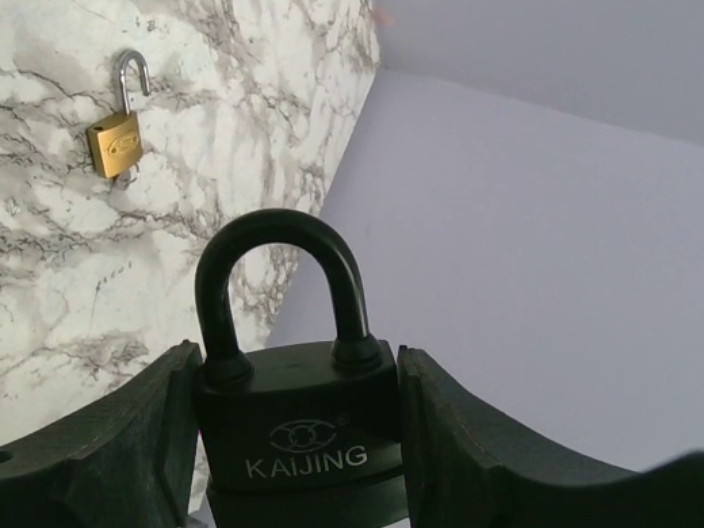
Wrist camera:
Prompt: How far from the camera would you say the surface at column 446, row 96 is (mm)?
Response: around 834 mm

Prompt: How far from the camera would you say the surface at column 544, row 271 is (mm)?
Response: around 747 mm

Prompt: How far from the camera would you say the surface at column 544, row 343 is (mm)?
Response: around 722 mm

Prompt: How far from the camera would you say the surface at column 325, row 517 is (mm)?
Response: around 138 mm

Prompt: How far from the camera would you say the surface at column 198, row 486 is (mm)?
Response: around 673 mm

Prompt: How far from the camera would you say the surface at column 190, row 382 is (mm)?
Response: around 125 mm

